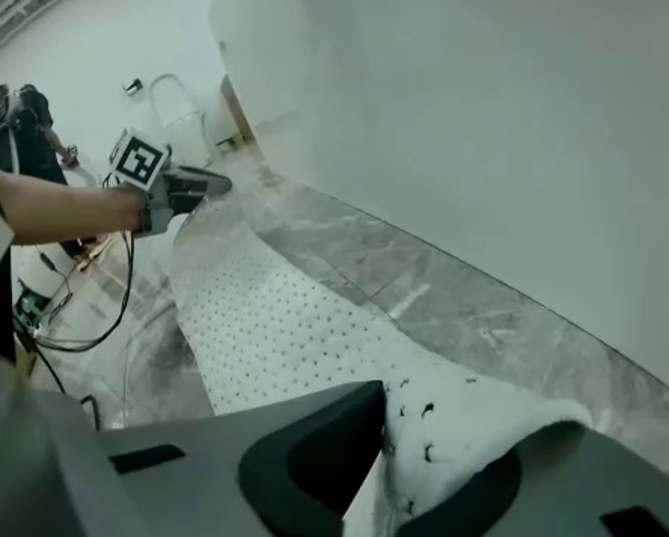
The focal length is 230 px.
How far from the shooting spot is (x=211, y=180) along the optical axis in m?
0.357

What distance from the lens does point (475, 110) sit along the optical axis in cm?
13.6

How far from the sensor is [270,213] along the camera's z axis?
53.8 centimetres

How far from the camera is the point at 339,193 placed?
1.453 feet

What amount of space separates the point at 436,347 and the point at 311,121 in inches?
15.89

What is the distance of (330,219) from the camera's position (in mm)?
424

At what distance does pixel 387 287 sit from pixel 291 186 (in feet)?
1.547

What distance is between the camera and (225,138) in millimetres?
2310

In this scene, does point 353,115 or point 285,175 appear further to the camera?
point 285,175

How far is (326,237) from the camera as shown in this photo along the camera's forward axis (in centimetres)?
38.5

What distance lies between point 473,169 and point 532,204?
6.2 cm

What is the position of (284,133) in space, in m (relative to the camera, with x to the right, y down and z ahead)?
(-0.131, -0.320, 0.506)

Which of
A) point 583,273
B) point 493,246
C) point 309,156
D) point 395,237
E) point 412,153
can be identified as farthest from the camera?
point 309,156

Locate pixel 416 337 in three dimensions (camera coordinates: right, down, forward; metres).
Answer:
(0.081, 0.070, 0.212)

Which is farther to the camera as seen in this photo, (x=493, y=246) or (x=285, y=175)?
(x=285, y=175)

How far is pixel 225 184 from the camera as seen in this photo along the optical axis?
0.378m

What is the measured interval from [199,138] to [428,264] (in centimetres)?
209.5

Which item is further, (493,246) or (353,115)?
(353,115)

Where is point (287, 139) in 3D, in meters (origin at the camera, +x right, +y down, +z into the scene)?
(-0.123, -0.307, 0.512)

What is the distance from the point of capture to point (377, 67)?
186 mm

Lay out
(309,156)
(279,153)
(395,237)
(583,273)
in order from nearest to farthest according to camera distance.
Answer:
(583,273) < (395,237) < (309,156) < (279,153)

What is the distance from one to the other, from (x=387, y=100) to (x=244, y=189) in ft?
2.247

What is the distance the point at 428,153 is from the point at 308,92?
24.7 cm
